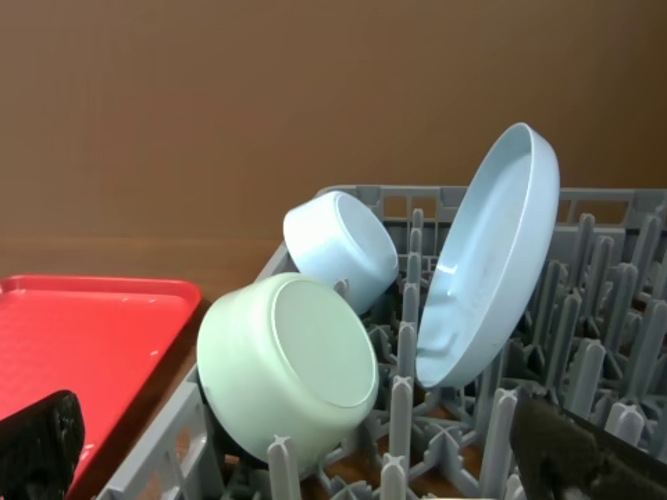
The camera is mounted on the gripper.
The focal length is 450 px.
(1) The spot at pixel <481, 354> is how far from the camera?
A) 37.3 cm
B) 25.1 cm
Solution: B
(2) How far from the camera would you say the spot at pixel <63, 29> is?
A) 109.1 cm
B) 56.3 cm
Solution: B
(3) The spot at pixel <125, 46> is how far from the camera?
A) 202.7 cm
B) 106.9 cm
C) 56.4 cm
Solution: C
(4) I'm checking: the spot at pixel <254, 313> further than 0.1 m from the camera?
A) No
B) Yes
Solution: B
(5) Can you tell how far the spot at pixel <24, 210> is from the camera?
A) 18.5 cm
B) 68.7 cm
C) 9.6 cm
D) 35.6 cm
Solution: B
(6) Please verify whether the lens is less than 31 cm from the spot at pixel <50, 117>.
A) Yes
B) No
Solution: B
